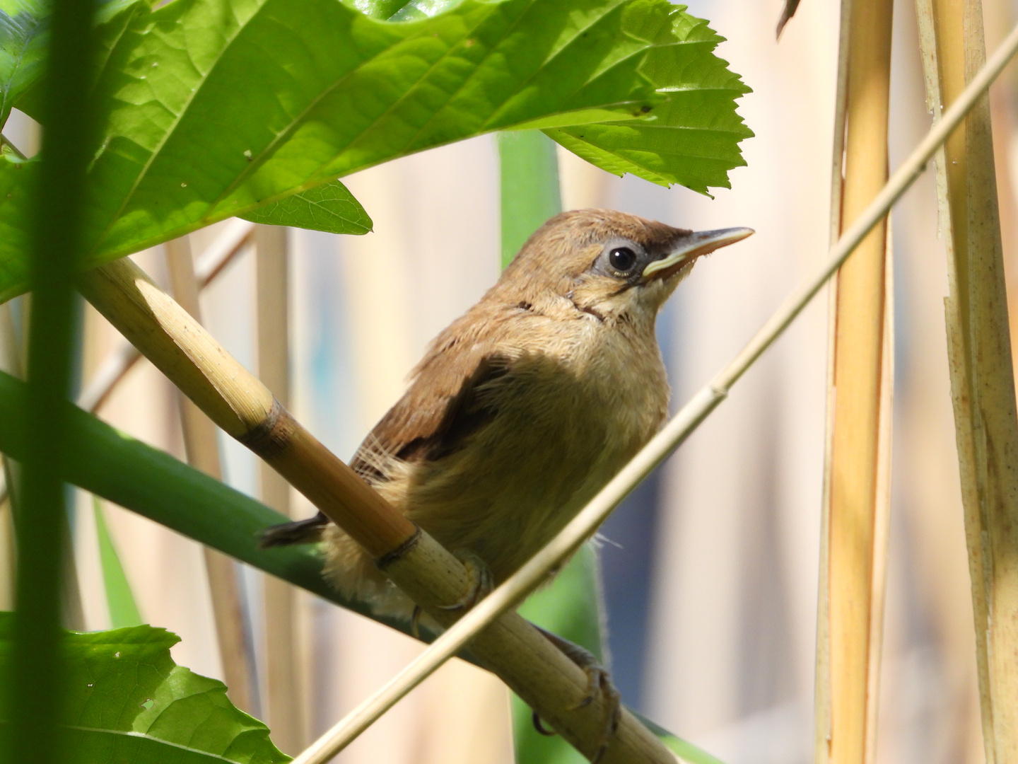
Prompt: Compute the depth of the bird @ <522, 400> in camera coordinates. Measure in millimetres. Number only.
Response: 208

